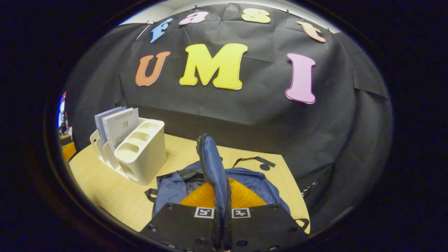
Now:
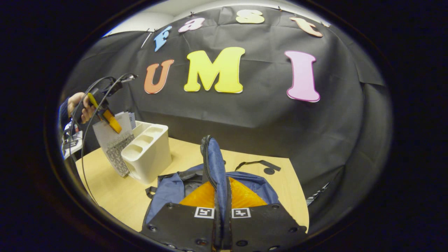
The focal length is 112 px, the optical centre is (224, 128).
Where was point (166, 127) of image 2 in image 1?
[162, 123]
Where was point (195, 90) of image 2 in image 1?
[191, 84]
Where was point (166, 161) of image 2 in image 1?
[161, 159]
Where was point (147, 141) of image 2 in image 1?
[142, 139]
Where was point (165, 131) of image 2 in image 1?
[161, 127]
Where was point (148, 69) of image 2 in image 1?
[142, 61]
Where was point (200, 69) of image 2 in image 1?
[199, 62]
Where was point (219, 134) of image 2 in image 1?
[215, 129]
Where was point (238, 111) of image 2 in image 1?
[236, 108]
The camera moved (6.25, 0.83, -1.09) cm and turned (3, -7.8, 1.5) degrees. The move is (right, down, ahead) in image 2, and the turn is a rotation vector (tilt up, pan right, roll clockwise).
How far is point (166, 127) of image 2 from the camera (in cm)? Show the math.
Match in image 1: (162, 123)
Lens distortion: too large to triangulate
Depth ≈ 45.2 cm
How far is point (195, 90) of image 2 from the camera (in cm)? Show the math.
Match in image 1: (191, 84)
Lens distortion: too large to triangulate
Depth ≈ 63.3 cm
